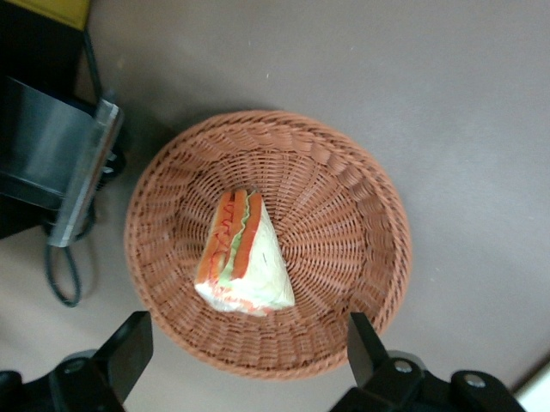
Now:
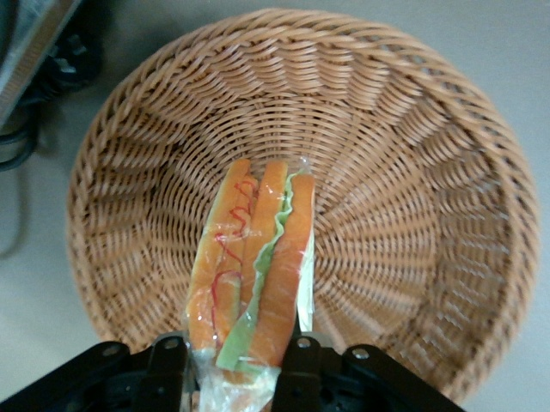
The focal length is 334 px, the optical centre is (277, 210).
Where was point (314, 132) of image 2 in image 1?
[263, 171]
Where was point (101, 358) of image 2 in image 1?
on the gripper
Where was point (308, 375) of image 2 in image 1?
on the gripper
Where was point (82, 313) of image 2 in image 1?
hidden
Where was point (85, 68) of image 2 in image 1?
[118, 165]
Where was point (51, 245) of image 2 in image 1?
[116, 281]
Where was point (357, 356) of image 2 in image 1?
on the gripper
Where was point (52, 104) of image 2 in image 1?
[100, 190]
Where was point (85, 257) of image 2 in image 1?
[142, 280]
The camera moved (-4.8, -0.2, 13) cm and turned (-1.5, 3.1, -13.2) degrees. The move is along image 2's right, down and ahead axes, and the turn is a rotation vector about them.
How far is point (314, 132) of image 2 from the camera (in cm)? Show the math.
Same point in image 1: (263, 171)
Lens distortion: small
Corrected for the turn = (263, 171) rotated by (1.5, -3.1, 13.2) degrees = (255, 158)
Parallax in x = 255 − 314 = -59 px
Pixels from centre = 255 − 277 = -22 px
Depth = (focal length × move right − pixels from centre × move ahead) ÷ parallax = (334 × (-4.8) − (-22) × 13) ÷ (-59) = (-1603.2 − (-286)) ÷ (-59) = -1317.2 ÷ (-59) = 22.3 cm
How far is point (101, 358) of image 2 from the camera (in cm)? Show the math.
Same point in image 1: it moves with the camera, so can't triangulate
Depth ≈ 10.6 cm
